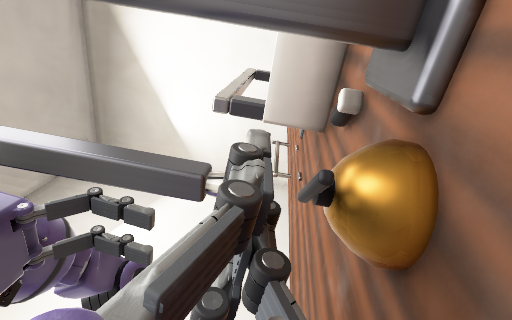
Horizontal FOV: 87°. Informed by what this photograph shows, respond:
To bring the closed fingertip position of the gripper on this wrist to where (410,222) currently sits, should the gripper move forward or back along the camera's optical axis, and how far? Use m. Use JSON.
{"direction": "back", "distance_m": 0.034}

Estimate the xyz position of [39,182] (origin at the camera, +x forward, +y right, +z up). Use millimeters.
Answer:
(2022, -1633, -170)

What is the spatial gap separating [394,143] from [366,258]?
6.2cm

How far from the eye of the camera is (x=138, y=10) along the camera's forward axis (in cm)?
209.3

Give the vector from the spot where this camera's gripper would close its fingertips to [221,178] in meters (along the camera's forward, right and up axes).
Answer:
(0.056, -0.022, 0.008)

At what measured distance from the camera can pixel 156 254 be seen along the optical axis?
1.627 m

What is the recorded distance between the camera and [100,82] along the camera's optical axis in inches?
93.13

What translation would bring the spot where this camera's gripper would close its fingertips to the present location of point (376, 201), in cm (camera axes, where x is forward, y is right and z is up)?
(-2.7, 6.1, 0.3)

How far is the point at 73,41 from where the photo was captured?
210.4 centimetres

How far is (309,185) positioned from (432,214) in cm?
5.7

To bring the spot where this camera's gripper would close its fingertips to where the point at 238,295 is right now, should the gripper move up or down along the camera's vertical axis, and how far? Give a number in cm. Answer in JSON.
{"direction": "down", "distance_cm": 3.6}

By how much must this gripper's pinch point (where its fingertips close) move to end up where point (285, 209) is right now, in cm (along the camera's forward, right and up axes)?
(210.1, 25.3, -39.4)

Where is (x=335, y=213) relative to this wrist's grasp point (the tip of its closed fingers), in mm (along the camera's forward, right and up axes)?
(-11, 47, -6)

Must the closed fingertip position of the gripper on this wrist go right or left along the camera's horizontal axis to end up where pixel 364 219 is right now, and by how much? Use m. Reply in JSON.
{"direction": "right", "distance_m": 0.057}

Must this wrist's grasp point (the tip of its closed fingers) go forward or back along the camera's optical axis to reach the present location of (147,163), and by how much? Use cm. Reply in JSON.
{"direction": "forward", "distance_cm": 5.4}

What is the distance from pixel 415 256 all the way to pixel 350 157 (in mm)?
56

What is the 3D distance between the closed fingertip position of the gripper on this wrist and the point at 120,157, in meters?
0.118

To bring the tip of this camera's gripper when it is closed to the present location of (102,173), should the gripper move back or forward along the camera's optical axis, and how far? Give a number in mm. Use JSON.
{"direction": "forward", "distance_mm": 57}

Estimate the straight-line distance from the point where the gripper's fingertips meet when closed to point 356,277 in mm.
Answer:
103

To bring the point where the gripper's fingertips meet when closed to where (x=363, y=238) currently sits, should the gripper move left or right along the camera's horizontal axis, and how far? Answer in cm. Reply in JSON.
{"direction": "right", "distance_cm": 5.8}
